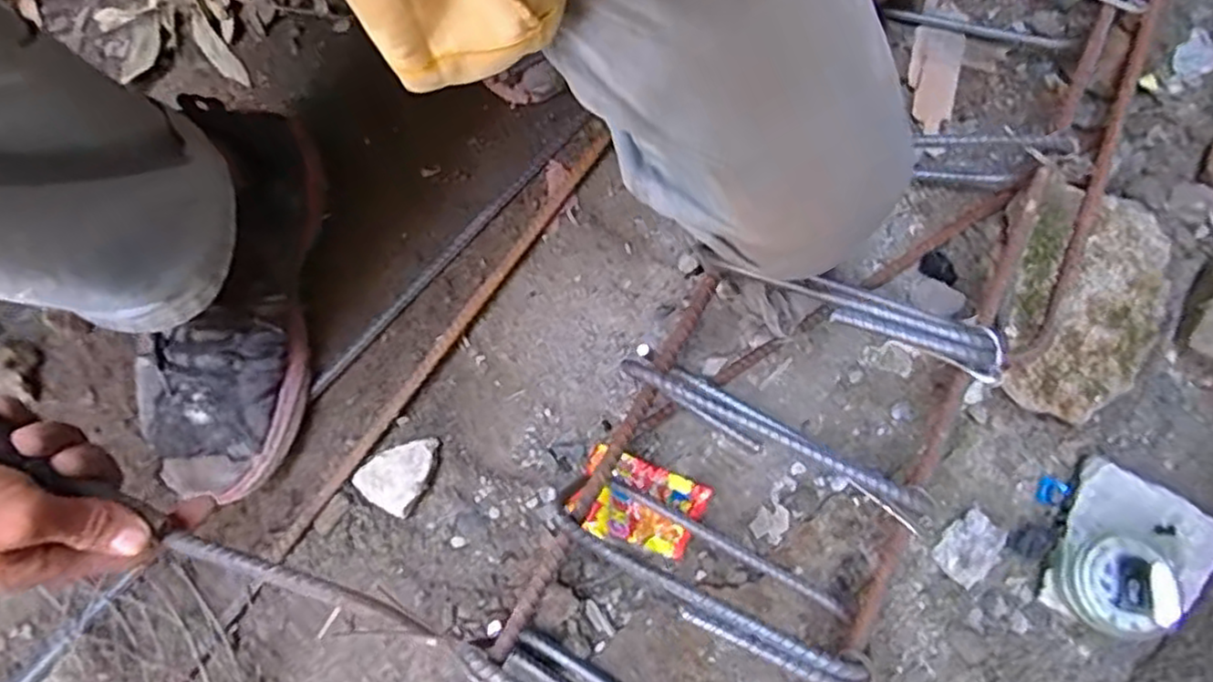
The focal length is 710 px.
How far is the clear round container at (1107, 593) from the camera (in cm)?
43.0
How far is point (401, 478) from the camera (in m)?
0.496
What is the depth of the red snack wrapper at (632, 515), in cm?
50.1
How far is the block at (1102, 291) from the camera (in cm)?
51.9
